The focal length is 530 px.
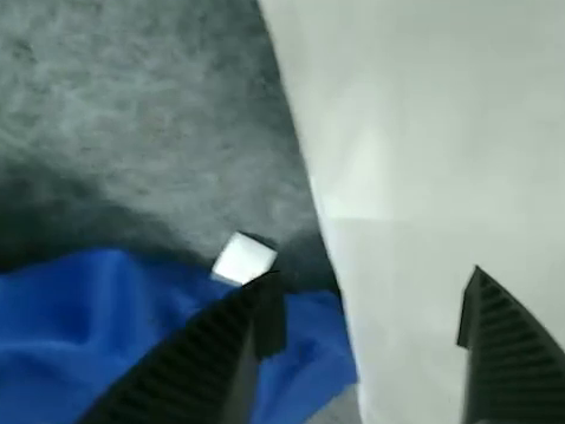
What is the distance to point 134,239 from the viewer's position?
16.3 centimetres

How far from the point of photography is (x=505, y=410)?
79 mm

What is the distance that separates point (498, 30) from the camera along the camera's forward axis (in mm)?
133

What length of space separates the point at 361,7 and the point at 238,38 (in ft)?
0.106

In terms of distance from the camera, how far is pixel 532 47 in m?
0.135

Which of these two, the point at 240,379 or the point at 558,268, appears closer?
the point at 240,379

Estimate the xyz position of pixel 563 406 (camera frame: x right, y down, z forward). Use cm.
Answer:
(4.2, 2.9, 7.9)

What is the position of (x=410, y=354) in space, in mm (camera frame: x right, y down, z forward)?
(43, 48, 178)

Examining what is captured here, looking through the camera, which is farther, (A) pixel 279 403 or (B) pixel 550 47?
(A) pixel 279 403

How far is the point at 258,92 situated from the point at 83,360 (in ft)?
0.305

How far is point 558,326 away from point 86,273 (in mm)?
148

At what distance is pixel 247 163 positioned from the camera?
0.151 m

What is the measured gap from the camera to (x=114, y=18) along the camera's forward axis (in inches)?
5.36

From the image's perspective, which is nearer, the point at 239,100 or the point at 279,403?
the point at 239,100

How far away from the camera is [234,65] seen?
14.0cm

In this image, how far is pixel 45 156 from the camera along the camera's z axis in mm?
153

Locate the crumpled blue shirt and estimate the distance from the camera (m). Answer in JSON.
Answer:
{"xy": [57, 337], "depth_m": 0.153}

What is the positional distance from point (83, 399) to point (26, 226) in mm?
54
